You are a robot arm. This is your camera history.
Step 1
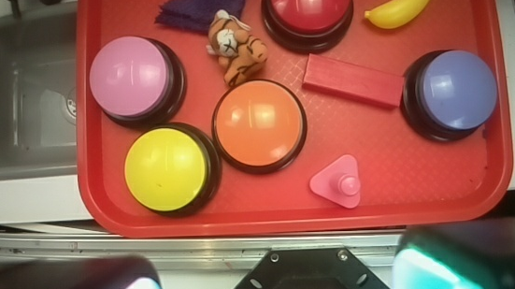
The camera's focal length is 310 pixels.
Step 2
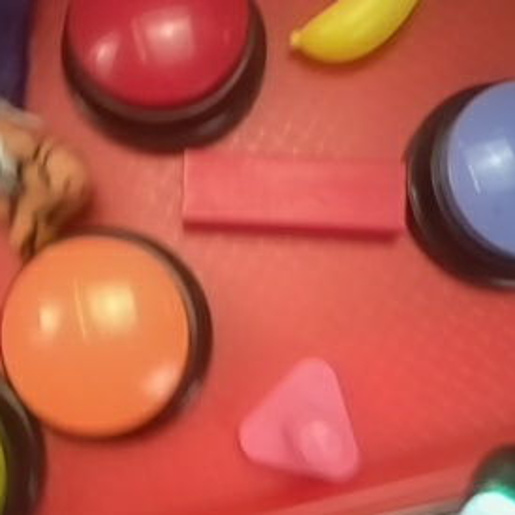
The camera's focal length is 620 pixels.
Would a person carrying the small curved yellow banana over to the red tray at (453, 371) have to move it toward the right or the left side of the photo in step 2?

Right

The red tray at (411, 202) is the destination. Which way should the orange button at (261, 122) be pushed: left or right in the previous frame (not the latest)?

Right

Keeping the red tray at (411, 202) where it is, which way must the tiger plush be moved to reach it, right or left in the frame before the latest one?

Right

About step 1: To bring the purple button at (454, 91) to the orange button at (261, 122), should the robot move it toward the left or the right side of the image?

Left

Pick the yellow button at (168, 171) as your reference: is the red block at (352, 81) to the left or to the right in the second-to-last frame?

Right

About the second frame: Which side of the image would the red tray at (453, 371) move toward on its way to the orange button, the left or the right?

Left

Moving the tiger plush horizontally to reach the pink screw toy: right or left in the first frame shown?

Right

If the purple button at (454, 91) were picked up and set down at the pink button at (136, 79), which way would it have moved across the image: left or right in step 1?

Left

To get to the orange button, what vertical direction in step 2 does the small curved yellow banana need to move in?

Down

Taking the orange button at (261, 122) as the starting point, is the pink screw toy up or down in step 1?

Down

